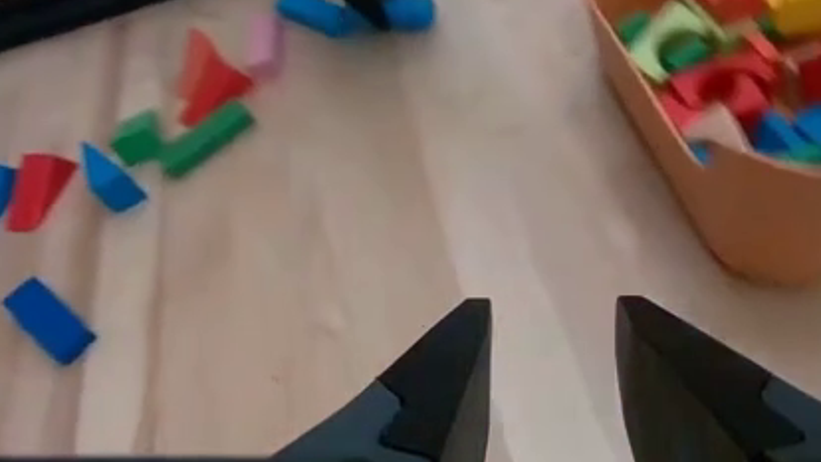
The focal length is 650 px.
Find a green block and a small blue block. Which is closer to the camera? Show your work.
Green block: pixel (225, 125), depth ~ 48.4 cm
Small blue block: pixel (40, 310), depth ~ 40.6 cm
Depths: 40.6 < 48.4
Closer to the camera: small blue block
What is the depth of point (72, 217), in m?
0.472
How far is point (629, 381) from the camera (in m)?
0.095
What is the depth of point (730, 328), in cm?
33.9
